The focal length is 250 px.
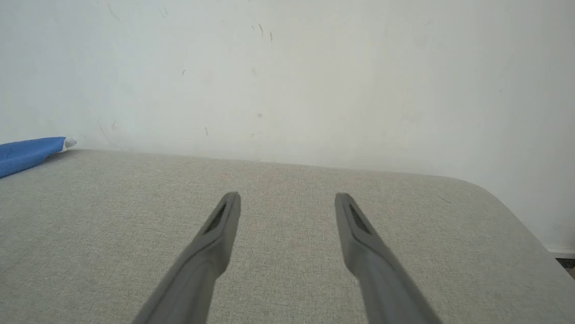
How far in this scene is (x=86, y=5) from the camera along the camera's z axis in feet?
1.509

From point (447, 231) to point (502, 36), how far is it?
1.180ft

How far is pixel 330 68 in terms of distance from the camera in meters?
0.478

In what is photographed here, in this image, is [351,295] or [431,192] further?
[431,192]

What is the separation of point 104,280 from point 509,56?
67.0 cm

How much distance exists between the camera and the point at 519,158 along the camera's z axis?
0.530 metres

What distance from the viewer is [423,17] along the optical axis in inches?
16.53

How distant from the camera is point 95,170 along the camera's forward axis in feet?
1.306

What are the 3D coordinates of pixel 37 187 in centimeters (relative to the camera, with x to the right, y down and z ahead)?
(-35.7, 3.6, 34.9)

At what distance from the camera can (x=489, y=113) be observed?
19.24 inches

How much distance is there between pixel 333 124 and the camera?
0.537m

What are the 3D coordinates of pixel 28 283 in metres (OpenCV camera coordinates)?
(-0.242, 0.113, 0.222)

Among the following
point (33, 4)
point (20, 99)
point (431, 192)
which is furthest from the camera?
point (20, 99)

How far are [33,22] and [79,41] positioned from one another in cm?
9.9

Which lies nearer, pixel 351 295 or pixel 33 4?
pixel 351 295

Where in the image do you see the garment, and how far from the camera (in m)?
(9,155), 0.390 m

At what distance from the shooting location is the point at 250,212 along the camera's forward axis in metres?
0.322

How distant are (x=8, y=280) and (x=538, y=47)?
0.794m
